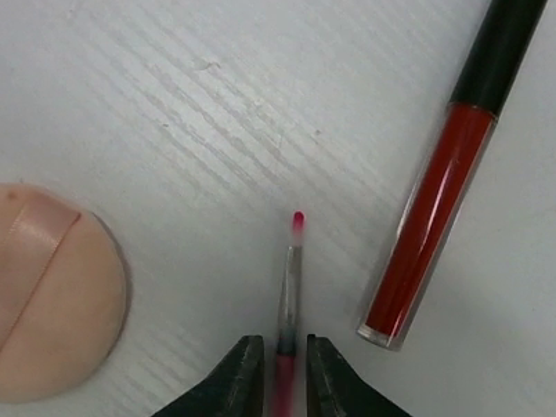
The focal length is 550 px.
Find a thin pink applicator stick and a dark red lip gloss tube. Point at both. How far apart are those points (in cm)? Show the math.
Thin pink applicator stick: pixel (288, 289), depth ~ 14.8 cm
Dark red lip gloss tube: pixel (440, 184), depth ~ 13.9 cm
Difference in the image plane ~ 4.7 cm
Depth difference = 14.8 - 13.9 = 0.9 cm
Distance = sqrt(difference in the image plane**2 + depth difference**2) = sqrt(4.7**2 + 0.9**2) = 4.8 cm
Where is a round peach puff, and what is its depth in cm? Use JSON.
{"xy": [13, 294], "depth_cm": 13.6}
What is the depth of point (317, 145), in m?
0.145
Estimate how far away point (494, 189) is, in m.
0.148
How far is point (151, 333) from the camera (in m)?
0.148
